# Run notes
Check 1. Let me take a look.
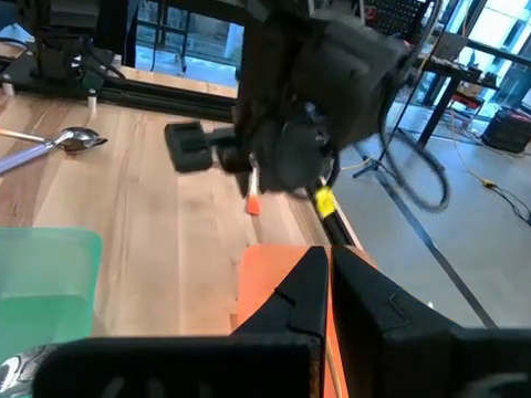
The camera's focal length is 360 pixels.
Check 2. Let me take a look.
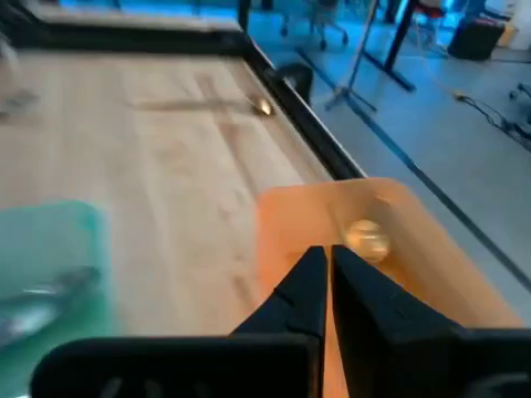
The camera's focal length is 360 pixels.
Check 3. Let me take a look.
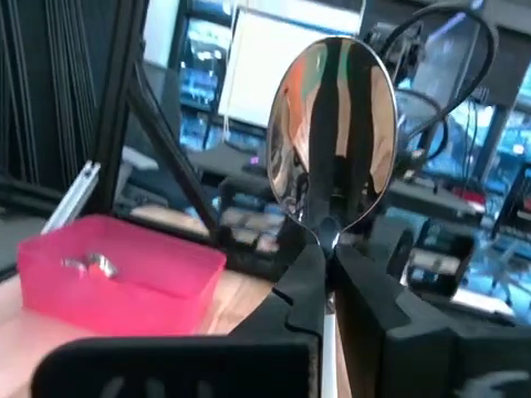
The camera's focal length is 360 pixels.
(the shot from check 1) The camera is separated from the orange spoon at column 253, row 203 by 47.8 cm.
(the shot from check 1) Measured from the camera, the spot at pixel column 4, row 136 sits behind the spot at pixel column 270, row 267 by 15.2 cm.
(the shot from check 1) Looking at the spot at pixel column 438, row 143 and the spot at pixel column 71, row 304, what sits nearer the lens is the spot at pixel column 71, row 304.
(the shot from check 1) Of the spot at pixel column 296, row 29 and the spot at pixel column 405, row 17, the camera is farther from the spot at pixel column 405, row 17.
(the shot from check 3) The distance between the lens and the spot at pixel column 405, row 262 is 25.8 cm.
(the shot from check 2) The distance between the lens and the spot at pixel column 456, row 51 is 366.2 cm.
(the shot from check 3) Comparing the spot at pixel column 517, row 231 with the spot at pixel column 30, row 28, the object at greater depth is the spot at pixel column 30, row 28.
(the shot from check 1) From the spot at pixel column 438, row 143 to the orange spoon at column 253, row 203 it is 356.1 cm.
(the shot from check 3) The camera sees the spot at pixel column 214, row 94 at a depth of 326.2 cm.
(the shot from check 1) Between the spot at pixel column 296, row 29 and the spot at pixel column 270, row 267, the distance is 19.0 cm.
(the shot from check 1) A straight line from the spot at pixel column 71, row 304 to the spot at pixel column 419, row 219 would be 226.6 cm long.
